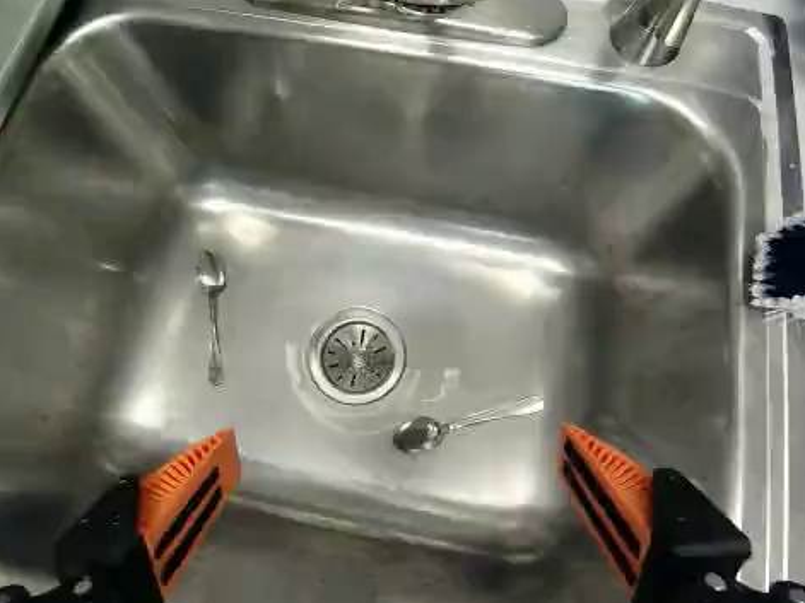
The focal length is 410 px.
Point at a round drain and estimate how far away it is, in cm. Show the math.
Location: (358, 351)
Edge pixels: (323, 391), (391, 323)
Apparent size = sqrt((391 - 323)^2 + (391 - 323)^2) = 96 px
Physical size: about 11.1 cm
Depth = focal length * physical size / apparent size = 410 * 11.1 / 96 = 47.4 cm
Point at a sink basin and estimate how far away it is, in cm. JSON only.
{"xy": [528, 219], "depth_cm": 45.4}
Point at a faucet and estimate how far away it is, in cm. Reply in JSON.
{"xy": [650, 28], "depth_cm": 29.5}
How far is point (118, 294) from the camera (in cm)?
44.1
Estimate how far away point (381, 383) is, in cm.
47.1
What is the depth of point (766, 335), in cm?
25.7
